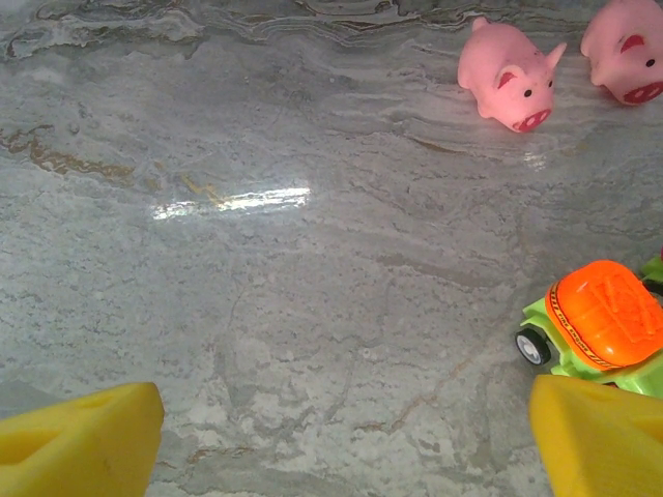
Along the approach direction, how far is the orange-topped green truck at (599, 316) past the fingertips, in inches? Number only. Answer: 1.0
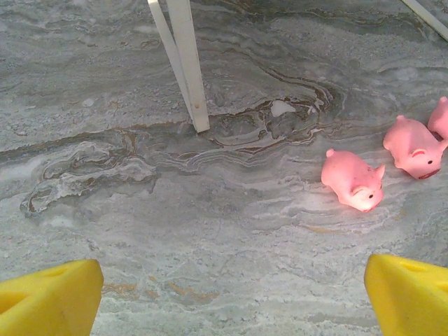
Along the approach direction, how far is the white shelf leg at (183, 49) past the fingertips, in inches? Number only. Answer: 4.5
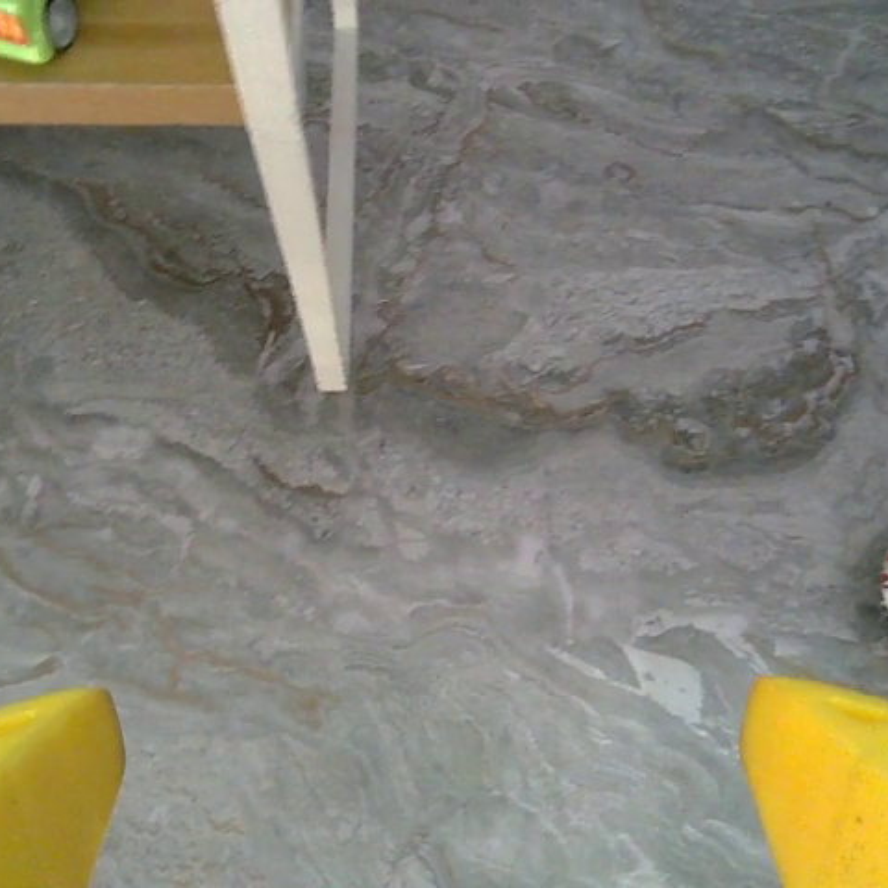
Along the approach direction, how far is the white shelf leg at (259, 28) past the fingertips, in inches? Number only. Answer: 3.3
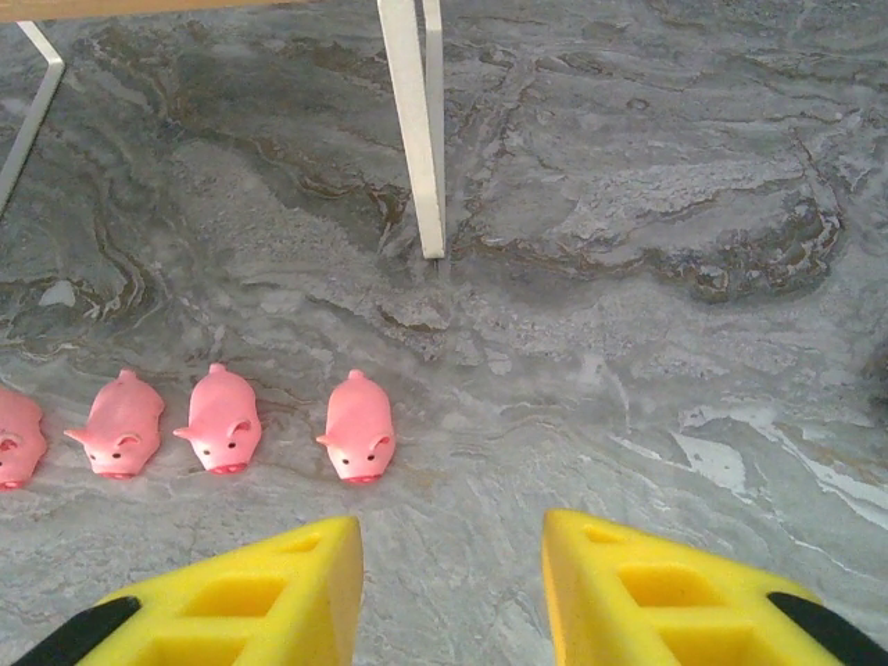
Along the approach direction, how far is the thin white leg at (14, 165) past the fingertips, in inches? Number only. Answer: 12.0
